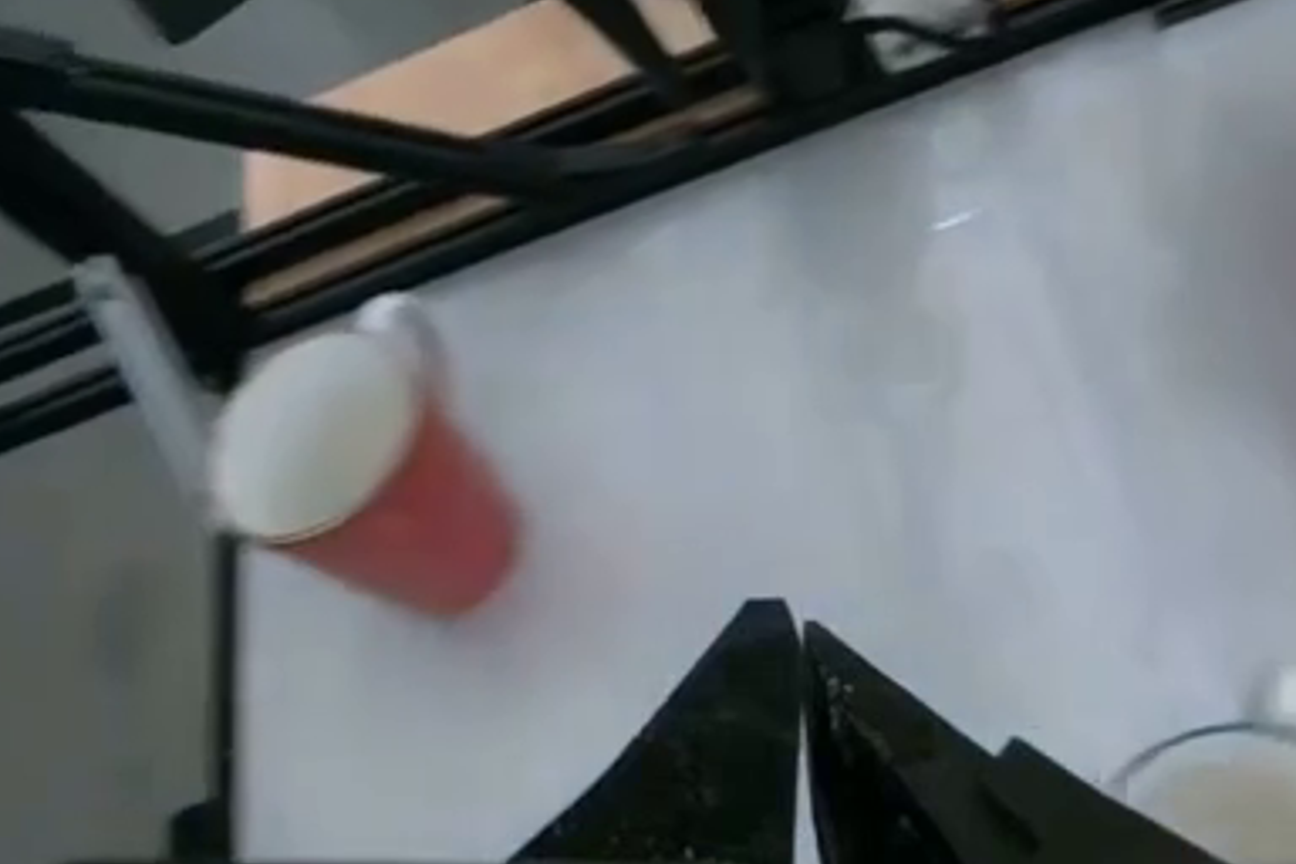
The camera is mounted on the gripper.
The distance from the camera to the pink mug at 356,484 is 0.41 m.
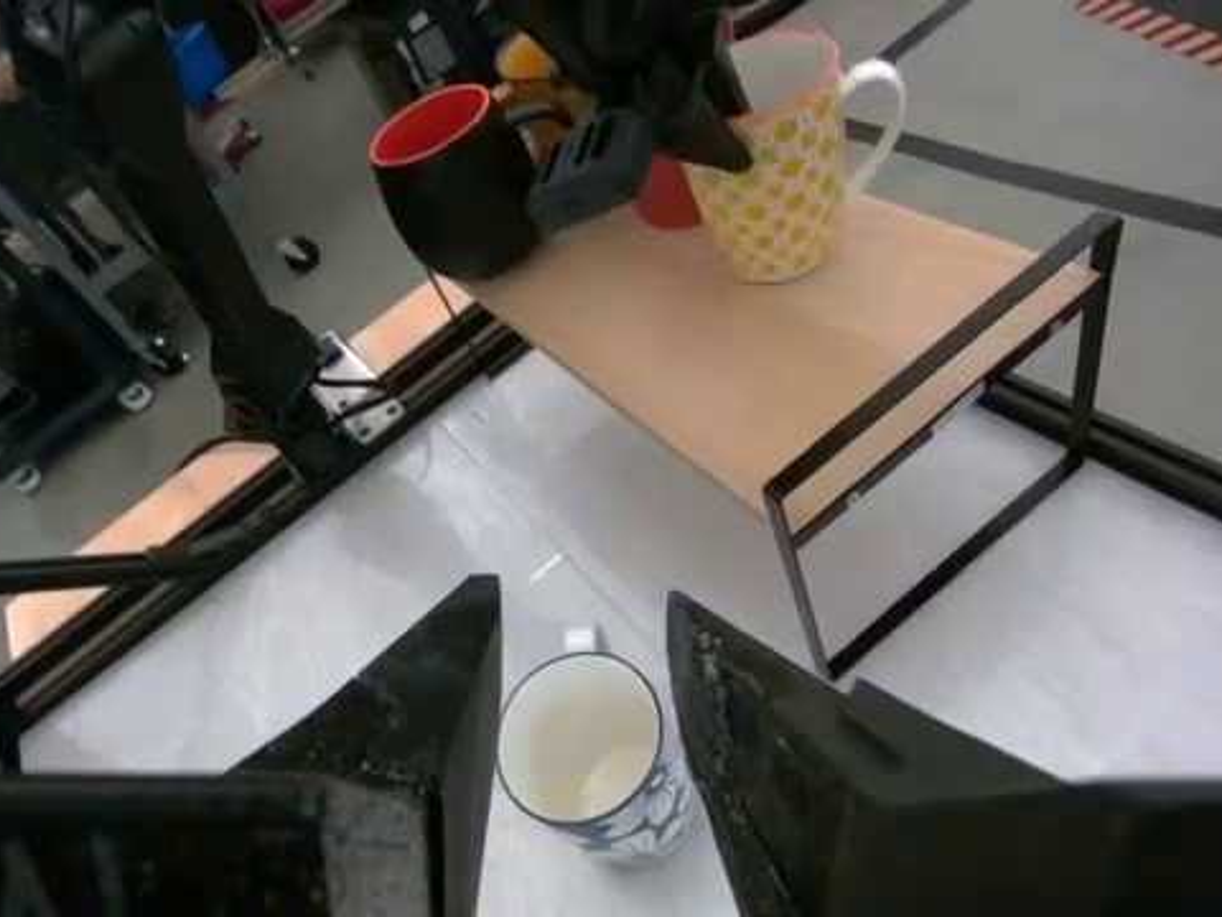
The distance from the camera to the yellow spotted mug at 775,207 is 0.43 m.
